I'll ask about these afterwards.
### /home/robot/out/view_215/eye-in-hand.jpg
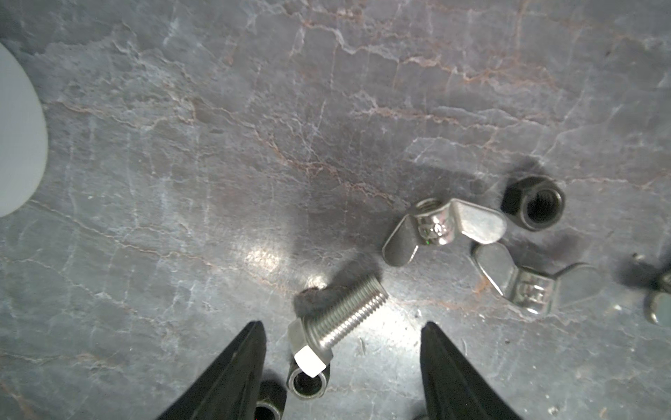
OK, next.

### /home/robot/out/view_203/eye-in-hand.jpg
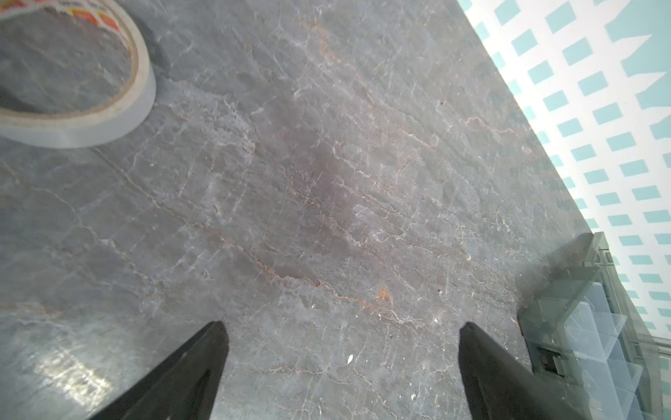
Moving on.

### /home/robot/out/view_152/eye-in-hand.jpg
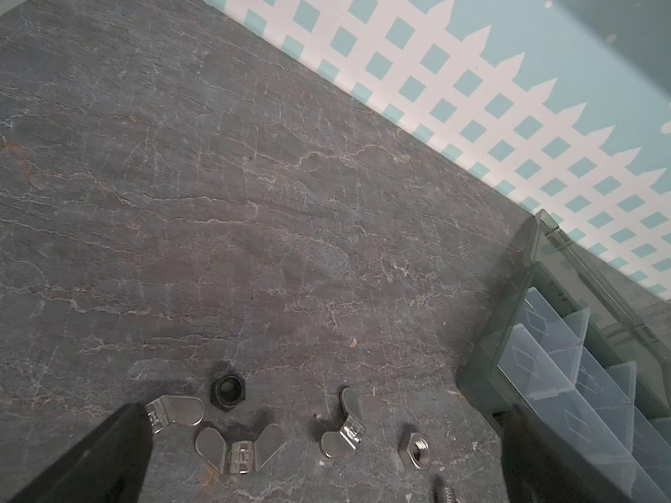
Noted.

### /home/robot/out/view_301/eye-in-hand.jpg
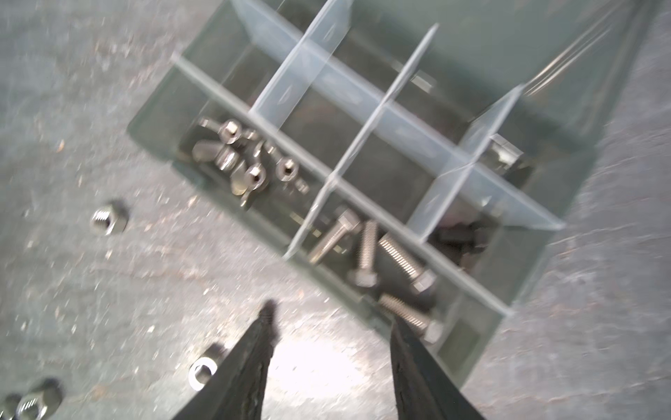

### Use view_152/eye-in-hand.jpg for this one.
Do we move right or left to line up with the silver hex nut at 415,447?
right

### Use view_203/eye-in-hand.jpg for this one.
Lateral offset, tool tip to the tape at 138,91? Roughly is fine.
left: 12 centimeters

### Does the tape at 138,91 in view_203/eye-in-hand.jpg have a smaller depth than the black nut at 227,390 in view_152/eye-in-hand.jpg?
yep

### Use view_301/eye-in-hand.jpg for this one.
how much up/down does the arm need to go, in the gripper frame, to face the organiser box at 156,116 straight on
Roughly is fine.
up: 6 centimeters

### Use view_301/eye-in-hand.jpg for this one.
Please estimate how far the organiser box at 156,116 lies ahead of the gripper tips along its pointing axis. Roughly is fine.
14 centimeters

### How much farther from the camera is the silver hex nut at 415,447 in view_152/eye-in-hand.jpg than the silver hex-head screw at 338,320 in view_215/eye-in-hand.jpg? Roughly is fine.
17 centimeters

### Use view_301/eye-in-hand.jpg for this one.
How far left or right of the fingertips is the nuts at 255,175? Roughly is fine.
left: 6 centimeters

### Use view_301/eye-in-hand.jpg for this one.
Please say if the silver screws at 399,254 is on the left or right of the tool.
right

